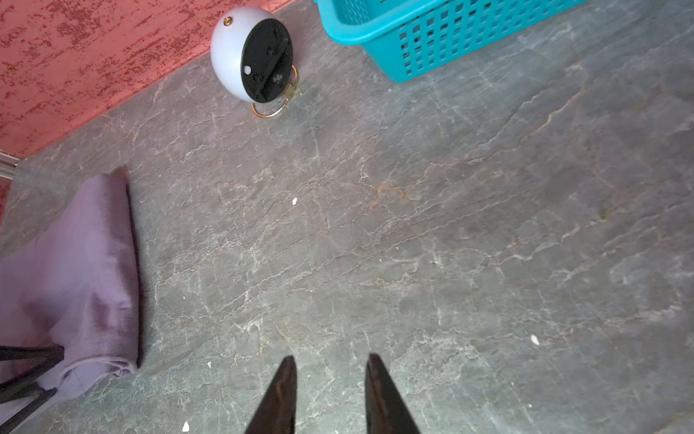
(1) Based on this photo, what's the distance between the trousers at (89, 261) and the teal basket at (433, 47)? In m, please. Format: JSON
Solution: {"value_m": 0.485}
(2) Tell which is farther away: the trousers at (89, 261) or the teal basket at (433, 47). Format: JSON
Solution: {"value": "trousers"}
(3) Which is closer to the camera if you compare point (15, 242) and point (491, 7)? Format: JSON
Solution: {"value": "point (491, 7)"}
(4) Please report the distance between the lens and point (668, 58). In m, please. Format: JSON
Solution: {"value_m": 0.233}
